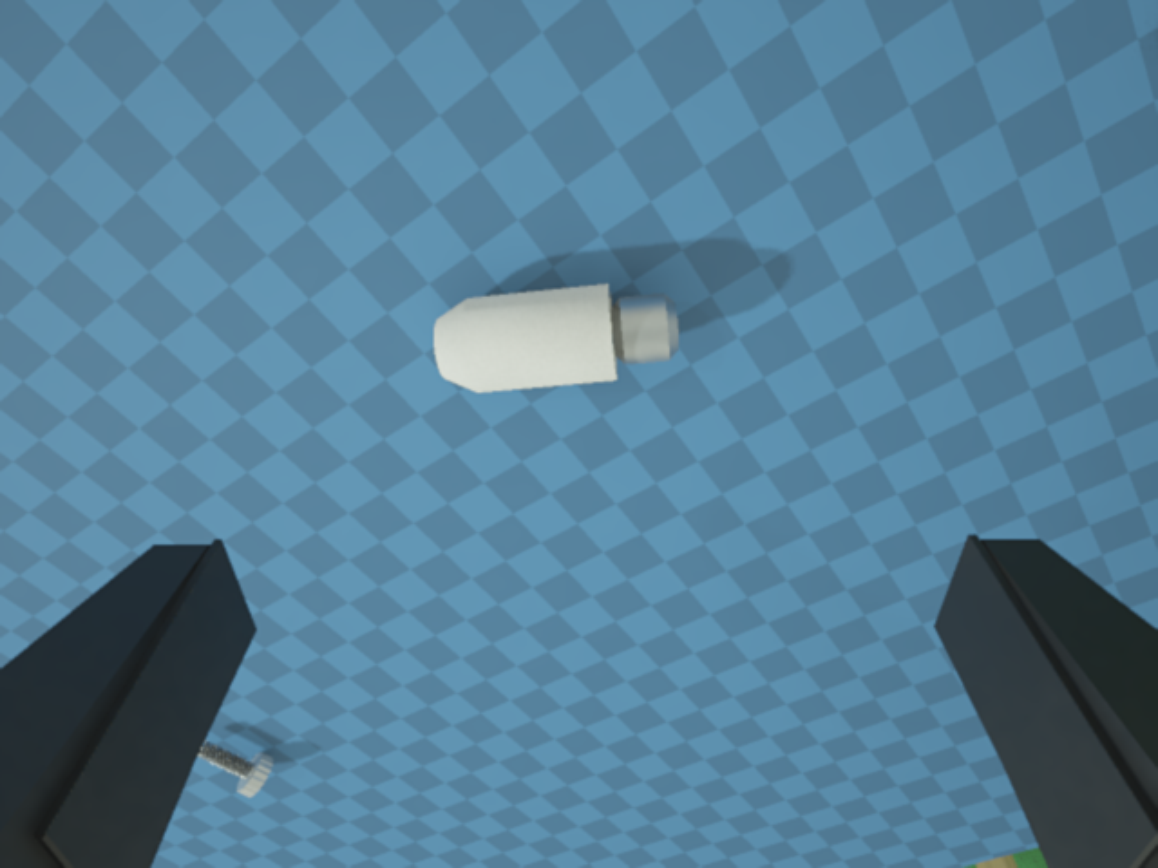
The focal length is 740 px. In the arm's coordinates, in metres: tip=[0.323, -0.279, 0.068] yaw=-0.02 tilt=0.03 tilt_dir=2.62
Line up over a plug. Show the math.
Plug: pixel (552, 337)
Spot straight below the gripper: (599, 322)
Error right in the picture ≈ -0.010 m
Error up in the picture ≈ -0.002 m
Picture right, in the arm's axes = (cos(yaw), sin(yaw)) = (cos(-0.02), sin(-0.02)) = (1.000, -0.020)
Picture up, in the arm's axes = (-sin(yaw), cos(yaw)) = (0.020, 1.000)
Move = error right * picture right + error up * picture up = -0.010 * (1.000, -0.020) + (-0.002) * (0.020, 1.000) = (-0.010, -0.002) m
Goal = tip + move = (0.323, -0.279) + (-0.010, -0.002) = (0.313, -0.281) m
Length of the move = sqrt((-0.010)^2 + (-0.002)^2) = 0.010 m
Lined up already (within 0.02 m)? 0.010 < 0.02, so yes
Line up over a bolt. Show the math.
Bolt: pixel (239, 765)
Spot straight below the gripper: (599, 322)
Error right in the picture ≈ -0.130 m
Error up in the picture ≈ -0.178 m
Picture right, in the arm's axes = (cos(yaw), sin(yaw)) = (cos(-0.02), sin(-0.02)) = (1.000, -0.020)
Picture up, in the arm's axes = (-sin(yaw), cos(yaw)) = (0.020, 1.000)
Move = error right * picture right + error up * picture up = -0.130 * (1.000, -0.020) + (-0.178) * (0.020, 1.000) = (-0.134, -0.175) m
Goal = tip + move = (0.323, -0.279) + (-0.134, -0.175) = (0.189, -0.454) m
Length of the move = sqrt((-0.134)^2 + (-0.175)^2) = 0.220 m
Lined up already (within 0.02 m)? 0.220 >= 0.02, so no
